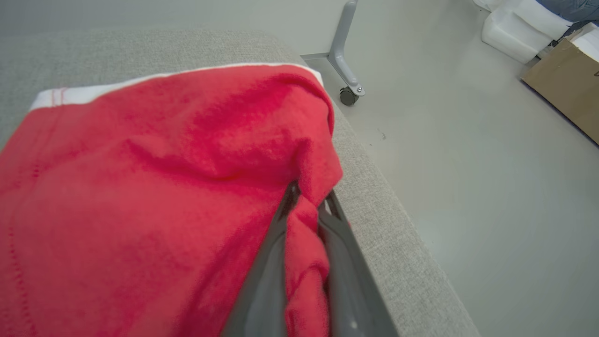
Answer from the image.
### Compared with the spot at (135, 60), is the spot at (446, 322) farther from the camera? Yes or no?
No

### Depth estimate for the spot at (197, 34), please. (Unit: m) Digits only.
0.266

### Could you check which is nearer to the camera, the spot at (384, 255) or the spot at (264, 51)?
spot at (384, 255)

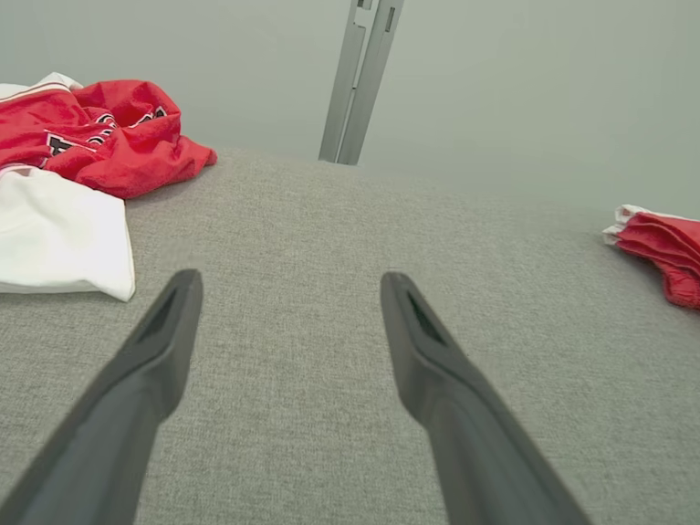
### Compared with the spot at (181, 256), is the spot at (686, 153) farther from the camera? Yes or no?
Yes

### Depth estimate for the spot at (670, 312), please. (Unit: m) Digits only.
0.364

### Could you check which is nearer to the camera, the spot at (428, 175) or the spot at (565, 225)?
spot at (565, 225)

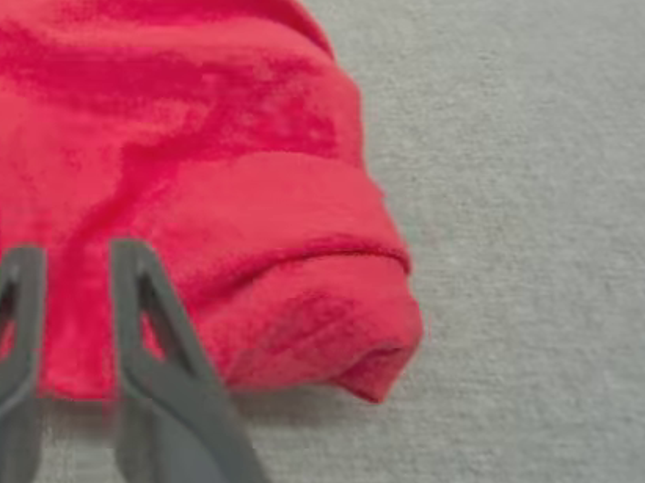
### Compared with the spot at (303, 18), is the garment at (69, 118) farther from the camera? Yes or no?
No

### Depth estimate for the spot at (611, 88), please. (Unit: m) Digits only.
0.320

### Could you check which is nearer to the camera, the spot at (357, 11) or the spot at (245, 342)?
spot at (245, 342)

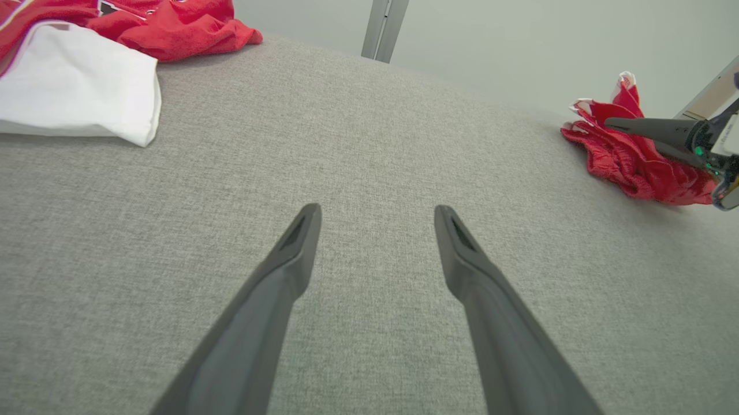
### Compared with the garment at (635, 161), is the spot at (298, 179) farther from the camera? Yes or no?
No

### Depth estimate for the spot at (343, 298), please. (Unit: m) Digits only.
0.143

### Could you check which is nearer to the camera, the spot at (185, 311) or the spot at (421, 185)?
spot at (185, 311)

